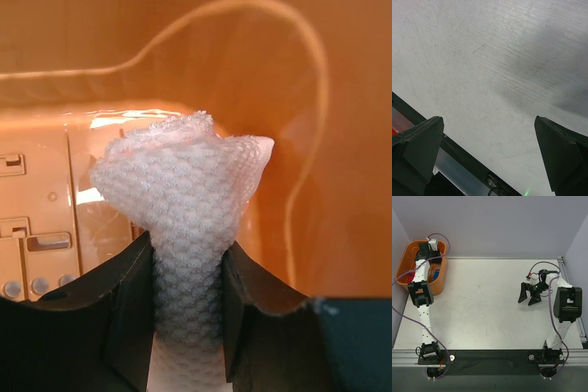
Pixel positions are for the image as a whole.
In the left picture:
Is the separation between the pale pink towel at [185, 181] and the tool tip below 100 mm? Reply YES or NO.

YES

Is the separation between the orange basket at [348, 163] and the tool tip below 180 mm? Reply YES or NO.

YES

